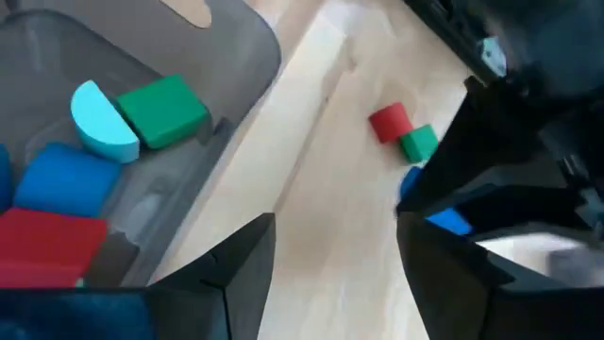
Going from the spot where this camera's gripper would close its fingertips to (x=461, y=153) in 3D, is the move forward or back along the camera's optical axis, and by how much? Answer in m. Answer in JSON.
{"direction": "forward", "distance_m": 0.035}

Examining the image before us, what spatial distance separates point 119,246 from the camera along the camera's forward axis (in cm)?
15.7

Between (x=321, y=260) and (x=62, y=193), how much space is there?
15.6 cm

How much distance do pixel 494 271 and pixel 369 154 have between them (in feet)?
0.701

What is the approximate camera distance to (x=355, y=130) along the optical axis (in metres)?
0.272

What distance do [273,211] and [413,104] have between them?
209 millimetres

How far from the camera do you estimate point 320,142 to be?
0.247 m

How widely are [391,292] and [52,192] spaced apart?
22.9cm

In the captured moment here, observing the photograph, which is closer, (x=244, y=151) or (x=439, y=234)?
(x=439, y=234)

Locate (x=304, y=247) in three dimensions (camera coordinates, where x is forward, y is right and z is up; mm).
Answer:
(214, 0, -53)

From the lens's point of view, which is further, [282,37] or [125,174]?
[282,37]

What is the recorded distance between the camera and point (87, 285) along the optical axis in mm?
146

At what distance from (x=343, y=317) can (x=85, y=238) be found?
0.167 metres

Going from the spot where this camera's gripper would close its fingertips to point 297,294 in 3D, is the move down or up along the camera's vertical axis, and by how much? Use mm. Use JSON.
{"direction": "down", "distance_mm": 63}

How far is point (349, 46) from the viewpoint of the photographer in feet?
0.979

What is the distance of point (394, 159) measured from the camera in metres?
0.289

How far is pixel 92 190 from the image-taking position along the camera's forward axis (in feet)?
0.446

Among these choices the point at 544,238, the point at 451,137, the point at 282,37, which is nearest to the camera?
the point at 451,137

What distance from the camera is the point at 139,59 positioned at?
18.7cm

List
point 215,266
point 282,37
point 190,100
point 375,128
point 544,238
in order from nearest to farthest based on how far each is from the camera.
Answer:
point 215,266, point 190,100, point 282,37, point 375,128, point 544,238

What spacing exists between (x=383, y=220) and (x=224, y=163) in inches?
5.61

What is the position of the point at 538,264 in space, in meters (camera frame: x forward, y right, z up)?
(0.380, 0.294, -0.117)

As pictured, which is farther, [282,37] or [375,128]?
[375,128]

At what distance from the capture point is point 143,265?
161mm

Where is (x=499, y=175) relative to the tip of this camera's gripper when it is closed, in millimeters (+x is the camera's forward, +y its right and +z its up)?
(23, 74, 17)

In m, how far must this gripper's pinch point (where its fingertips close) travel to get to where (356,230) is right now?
0.140

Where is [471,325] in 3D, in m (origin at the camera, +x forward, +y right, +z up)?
(0.063, 0.035, -0.032)
